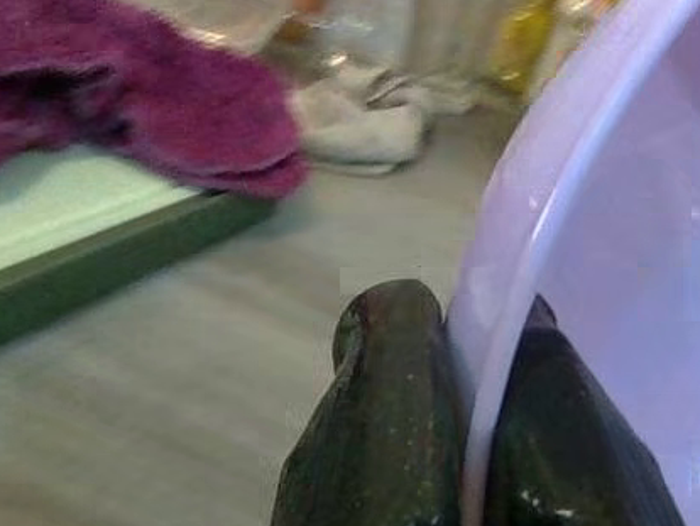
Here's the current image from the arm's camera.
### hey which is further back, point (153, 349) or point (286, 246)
Point (286, 246)

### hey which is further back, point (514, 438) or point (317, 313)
Point (317, 313)

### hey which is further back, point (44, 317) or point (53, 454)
Point (44, 317)

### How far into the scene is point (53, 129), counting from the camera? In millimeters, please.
About 283 millimeters

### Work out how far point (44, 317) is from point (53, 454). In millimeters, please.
About 59 millimeters

